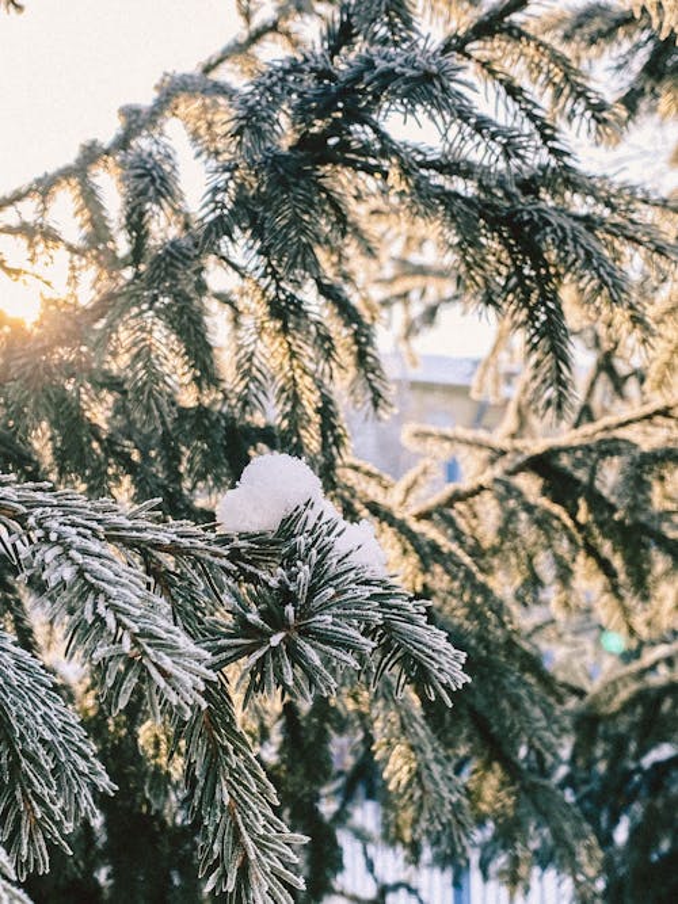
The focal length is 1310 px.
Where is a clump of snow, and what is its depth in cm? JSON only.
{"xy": [285, 496], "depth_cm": 45.6}
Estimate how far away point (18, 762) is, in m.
0.385
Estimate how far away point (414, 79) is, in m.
0.569
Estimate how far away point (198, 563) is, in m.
0.425
